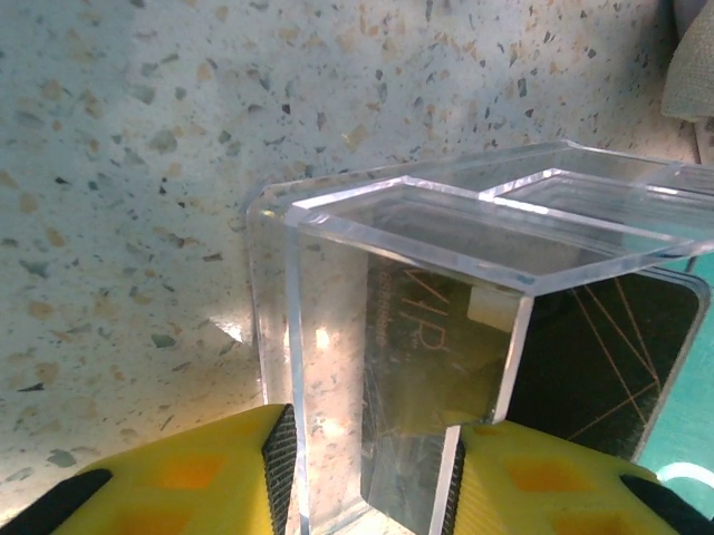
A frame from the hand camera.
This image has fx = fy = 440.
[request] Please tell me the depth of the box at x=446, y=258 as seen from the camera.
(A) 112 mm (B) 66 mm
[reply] B
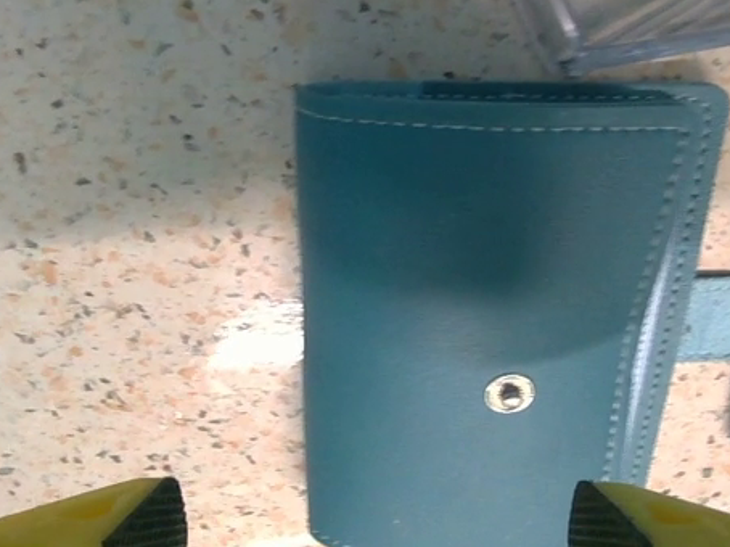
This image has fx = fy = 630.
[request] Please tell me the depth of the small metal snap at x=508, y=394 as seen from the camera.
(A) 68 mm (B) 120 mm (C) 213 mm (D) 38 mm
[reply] B
